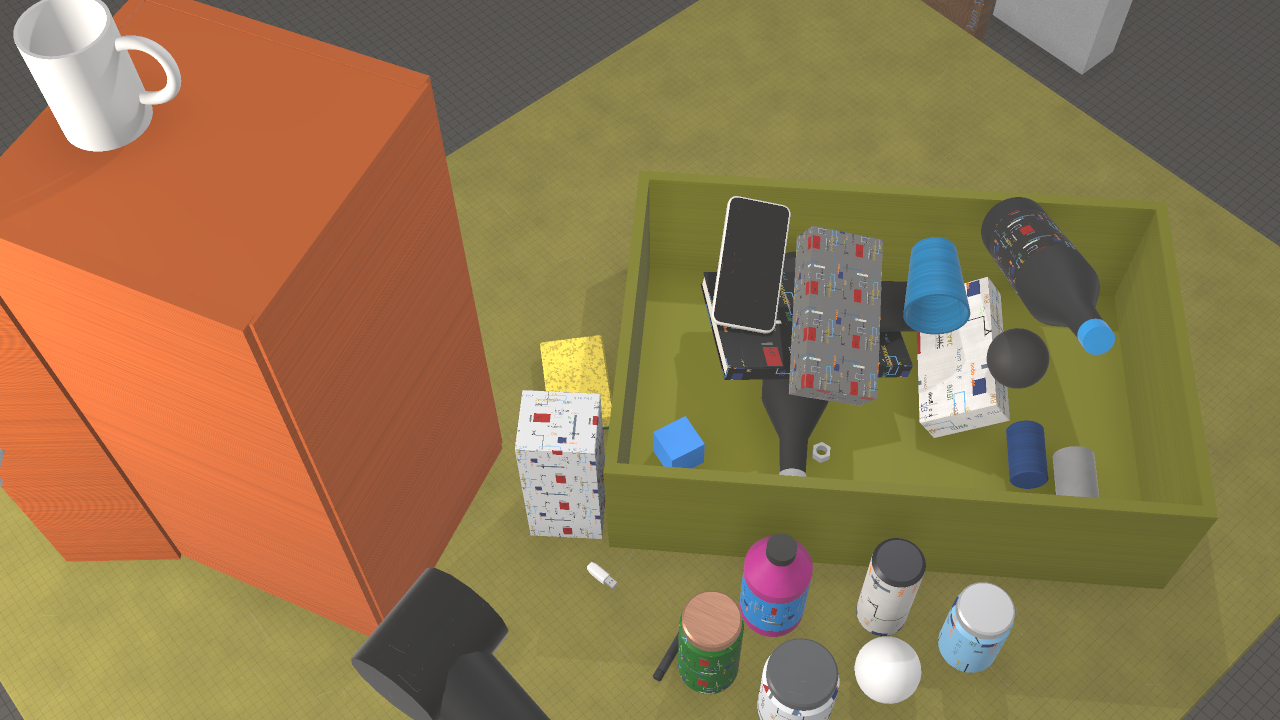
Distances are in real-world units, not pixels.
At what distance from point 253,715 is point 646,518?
45.2 cm

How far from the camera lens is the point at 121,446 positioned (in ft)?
4.098

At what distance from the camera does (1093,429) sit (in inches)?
60.65

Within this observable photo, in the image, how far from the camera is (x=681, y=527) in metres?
1.414

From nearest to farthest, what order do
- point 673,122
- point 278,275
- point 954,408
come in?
point 278,275 < point 954,408 < point 673,122

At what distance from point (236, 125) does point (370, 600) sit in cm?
51.4

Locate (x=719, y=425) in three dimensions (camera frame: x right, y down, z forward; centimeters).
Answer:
(9.3, 7.6, 155.0)

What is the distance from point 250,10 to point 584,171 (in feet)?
6.176

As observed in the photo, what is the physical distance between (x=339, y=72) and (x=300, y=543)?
454mm

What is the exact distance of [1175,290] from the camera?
1442 mm

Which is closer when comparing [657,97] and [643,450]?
[643,450]

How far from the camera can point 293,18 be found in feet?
10.799

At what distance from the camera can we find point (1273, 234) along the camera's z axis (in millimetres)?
2878

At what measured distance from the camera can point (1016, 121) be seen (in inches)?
71.33

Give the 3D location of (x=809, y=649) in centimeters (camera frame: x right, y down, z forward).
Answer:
(16.4, 28.0, 128.9)

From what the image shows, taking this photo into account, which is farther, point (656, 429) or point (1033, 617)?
point (656, 429)

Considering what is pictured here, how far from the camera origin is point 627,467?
1331 millimetres
